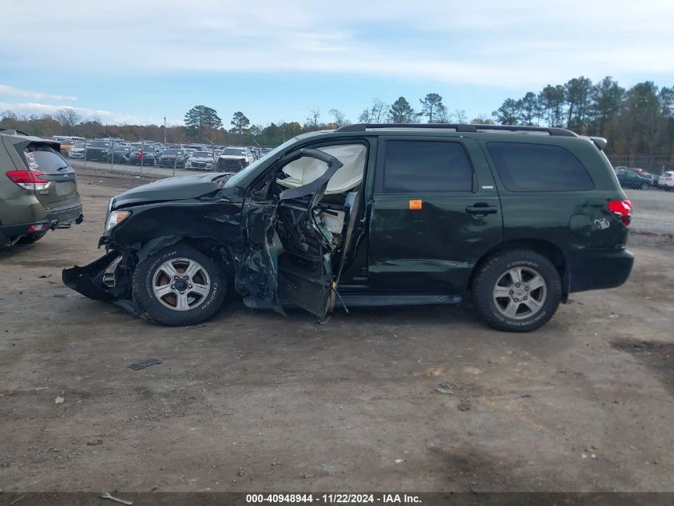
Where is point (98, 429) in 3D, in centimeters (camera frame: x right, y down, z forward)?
(-148, 110, 393)

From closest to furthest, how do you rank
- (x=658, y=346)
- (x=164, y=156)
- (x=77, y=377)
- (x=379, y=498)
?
(x=379, y=498) → (x=77, y=377) → (x=658, y=346) → (x=164, y=156)

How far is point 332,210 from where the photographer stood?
6.18 m

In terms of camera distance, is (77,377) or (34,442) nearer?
(34,442)

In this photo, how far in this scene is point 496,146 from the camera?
20.1 ft

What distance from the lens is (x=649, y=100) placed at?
169 feet

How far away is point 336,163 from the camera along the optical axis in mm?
5574

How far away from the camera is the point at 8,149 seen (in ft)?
28.4

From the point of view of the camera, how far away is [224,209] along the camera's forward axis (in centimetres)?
591

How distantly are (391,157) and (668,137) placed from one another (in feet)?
172

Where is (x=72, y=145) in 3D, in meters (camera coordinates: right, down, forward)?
(-16.95, -6.90, 40.45)

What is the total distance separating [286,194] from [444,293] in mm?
1805

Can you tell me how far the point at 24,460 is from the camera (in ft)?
11.6

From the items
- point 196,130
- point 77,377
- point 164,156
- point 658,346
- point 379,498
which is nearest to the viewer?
point 379,498

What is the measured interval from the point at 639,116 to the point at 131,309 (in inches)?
2073

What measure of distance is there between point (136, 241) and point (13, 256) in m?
4.30

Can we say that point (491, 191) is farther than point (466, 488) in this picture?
Yes

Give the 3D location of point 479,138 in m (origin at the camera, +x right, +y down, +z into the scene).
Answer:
(1.39, -1.11, 6.14)

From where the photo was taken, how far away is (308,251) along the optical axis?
580 centimetres

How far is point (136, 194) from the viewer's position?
6.17 meters

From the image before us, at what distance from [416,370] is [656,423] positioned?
5.67ft

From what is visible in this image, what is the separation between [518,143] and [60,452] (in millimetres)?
4741

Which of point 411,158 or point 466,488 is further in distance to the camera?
point 411,158
